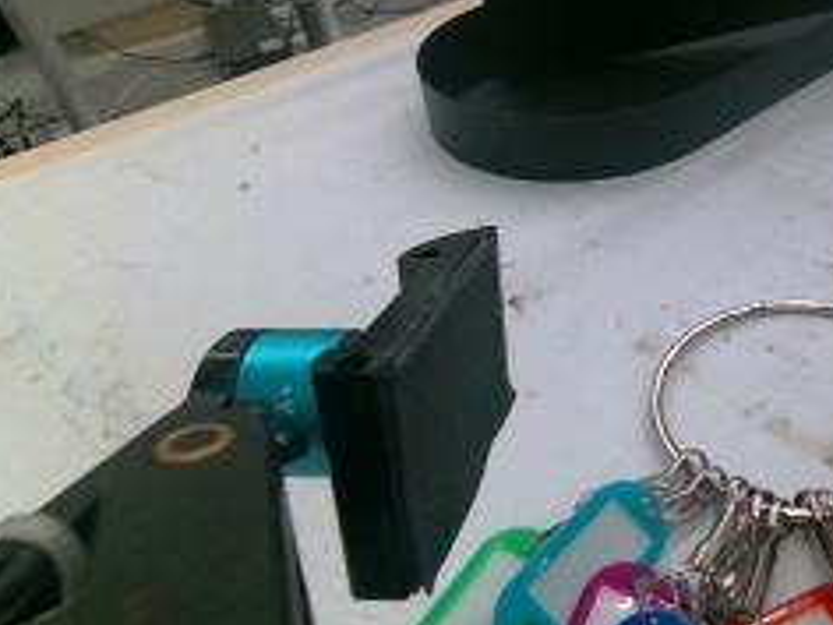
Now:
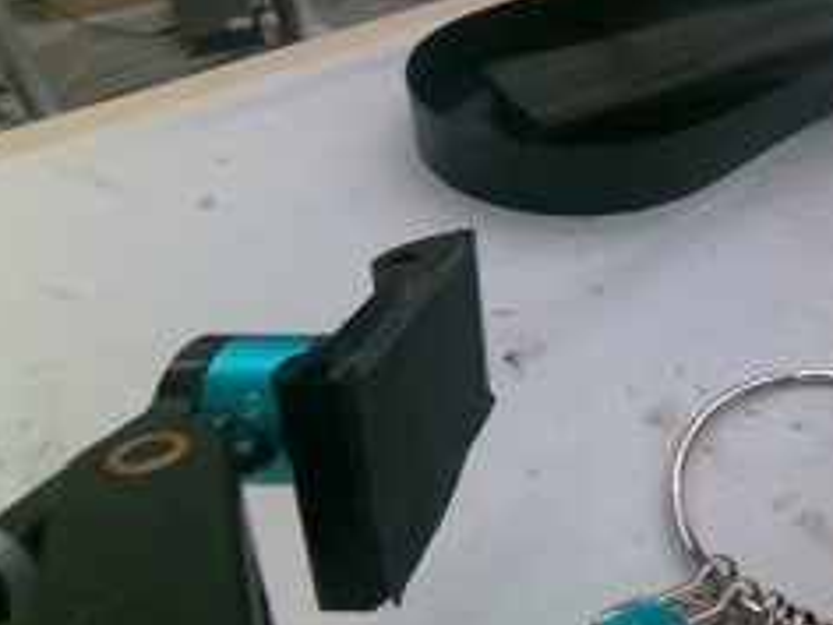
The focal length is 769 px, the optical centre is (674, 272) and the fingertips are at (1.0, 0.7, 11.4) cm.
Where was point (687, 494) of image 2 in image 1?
[666, 406]
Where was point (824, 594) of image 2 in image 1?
[784, 480]
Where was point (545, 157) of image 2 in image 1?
[545, 131]
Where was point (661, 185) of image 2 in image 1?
[652, 151]
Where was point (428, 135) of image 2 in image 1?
[440, 118]
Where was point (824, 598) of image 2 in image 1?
[784, 482]
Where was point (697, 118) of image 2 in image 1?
[685, 87]
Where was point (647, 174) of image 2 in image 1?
[639, 142]
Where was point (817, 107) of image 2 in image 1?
[799, 77]
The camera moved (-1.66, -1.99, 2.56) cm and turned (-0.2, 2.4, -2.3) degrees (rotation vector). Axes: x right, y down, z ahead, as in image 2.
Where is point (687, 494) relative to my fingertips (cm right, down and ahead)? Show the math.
In image 1: (666, 406)
Lens distortion: small
Without the rotation = (666, 406) rotated by (0.2, -2.4, 2.3) degrees = (628, 402)
Parallax in y = 402 - 494 = -92 px
Pixels from centre = 402 - 272 = 130 px
Depth = (focal length · move down - pixels from centre · move ahead) / parallax = (769 · (-1.99) - 130 · 2.56) / (-92) = (-1530.31 - 332.8) / (-92) = -1863.11 / (-92) = 20.3 cm
Right of the camera = (x - centre x) · depth / focal length = (687 - 674) · 20.3 / 769 = 0.3 cm
Down from the camera = (y - centre y) · depth / focal length = (494 - 272) · 20.3 / 769 = 5.9 cm
Offset = (right, down, depth) - fingertips = (0.3, 5.9, 20.3) - (1.0, 0.7, 11.4) = (-0.7, 5.2, 8.9) cm
Would the fingertips close on that exact spot? no
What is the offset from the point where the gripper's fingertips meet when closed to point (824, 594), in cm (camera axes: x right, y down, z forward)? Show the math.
In image 1: (784, 480)
Lens distortion: small
Without the rotation = (784, 480) rotated by (0.2, -2.4, 2.3) degrees = (743, 480)
Parallax in y = 480 - 594 = -114 px
Pixels from centre = 480 - 272 = 208 px
Depth = (focal length · move down - pixels from centre · move ahead) / parallax = (769 · (-1.99) - 208 · 2.56) / (-114) = (-1530.31 - 532.48) / (-114) = -2062.79 / (-114) = 18.1 cm
Right of the camera = (x - centre x) · depth / focal length = (824 - 674) · 18.1 / 769 = 3.5 cm
Down from the camera = (y - centre y) · depth / focal length = (594 - 272) · 18.1 / 769 = 7.6 cm
Offset = (right, down, depth) - fingertips = (3.5, 7.6, 18.1) - (1.0, 0.7, 11.4) = (2.5, 6.9, 6.7) cm
Would the fingertips close on that exact spot? no
